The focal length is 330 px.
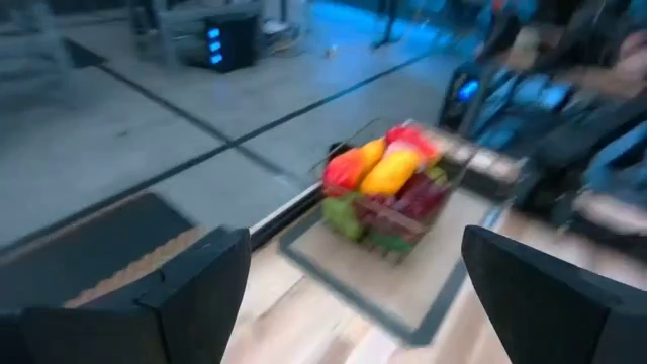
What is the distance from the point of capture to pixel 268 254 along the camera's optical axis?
0.56 metres

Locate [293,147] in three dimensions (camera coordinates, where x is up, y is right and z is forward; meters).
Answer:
(0.275, -0.237, 2.360)

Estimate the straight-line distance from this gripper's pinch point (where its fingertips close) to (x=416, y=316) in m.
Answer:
0.45

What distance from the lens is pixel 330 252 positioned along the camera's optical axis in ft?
1.91

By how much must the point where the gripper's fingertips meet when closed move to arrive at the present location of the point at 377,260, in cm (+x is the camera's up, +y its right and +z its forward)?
(-11.3, 7.9, 46.6)

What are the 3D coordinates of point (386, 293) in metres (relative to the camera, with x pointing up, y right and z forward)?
(-0.174, 0.096, 0.524)

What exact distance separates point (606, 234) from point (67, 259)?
3.675 feet

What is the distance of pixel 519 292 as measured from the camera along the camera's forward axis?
7.9 centimetres

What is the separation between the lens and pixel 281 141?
7.887ft

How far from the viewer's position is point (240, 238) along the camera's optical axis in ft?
0.32

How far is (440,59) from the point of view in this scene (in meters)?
4.31

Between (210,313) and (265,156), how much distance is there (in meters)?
2.20

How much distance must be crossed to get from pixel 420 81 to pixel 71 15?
4.12m

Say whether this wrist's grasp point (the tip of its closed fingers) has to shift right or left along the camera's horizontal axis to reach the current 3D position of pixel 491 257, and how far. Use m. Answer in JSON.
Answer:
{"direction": "right", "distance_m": 0.035}

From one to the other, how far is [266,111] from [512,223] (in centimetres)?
234.7

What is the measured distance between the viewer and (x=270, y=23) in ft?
13.63

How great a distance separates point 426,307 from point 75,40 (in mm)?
4642

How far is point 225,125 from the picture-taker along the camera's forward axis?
2498 mm

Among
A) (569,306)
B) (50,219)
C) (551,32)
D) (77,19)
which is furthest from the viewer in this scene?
(77,19)

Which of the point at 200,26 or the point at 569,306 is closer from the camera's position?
the point at 569,306

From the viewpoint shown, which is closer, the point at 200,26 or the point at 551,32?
the point at 551,32

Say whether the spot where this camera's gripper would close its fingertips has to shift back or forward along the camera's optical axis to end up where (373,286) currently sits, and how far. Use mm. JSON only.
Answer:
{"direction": "forward", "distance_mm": 422}

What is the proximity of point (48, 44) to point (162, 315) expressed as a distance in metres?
3.34

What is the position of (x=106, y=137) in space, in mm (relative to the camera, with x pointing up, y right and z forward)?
(334, -1518, 2240)

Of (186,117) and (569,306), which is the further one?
(186,117)

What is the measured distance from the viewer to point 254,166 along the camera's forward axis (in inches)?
84.13

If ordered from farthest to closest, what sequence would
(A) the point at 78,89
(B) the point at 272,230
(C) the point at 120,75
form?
(C) the point at 120,75 → (A) the point at 78,89 → (B) the point at 272,230
